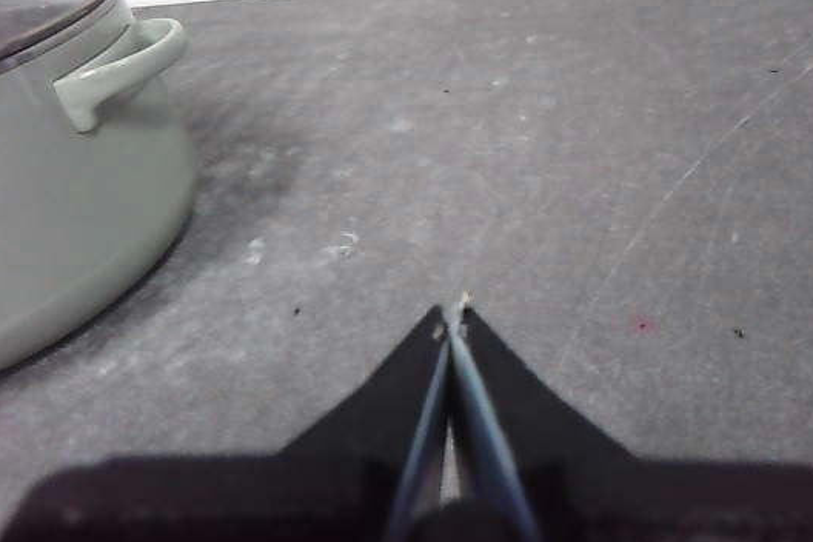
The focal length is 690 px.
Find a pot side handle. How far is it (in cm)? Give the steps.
Pixel: (108, 76)
Edge pixels: (65, 111), (180, 28)
Apparent size = √((180 - 65)² + (111 - 28)²) = 142 px
True size ≈ 6.2 cm
Distance from the camera = focal length × true size / apparent size = 690 × 6.2 / 142 = 30.1 cm
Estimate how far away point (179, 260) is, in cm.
37.9
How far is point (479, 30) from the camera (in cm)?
61.2
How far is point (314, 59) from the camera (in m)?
0.612
